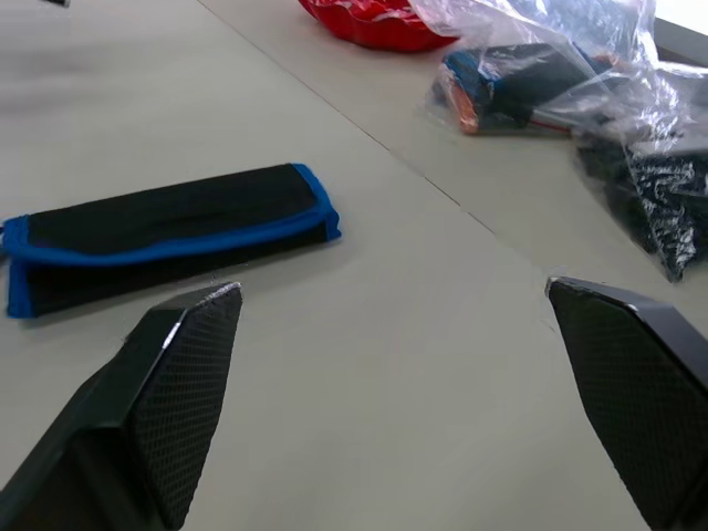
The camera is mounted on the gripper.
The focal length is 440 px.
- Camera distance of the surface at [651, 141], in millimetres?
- approximately 317 mm
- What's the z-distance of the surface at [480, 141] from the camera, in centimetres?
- approximately 37.4 cm
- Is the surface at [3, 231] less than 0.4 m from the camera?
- yes
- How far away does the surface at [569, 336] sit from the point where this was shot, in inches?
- approximately 3.6 in
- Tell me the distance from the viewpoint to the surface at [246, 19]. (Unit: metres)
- approximately 0.525 m
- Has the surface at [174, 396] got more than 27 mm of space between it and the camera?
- yes
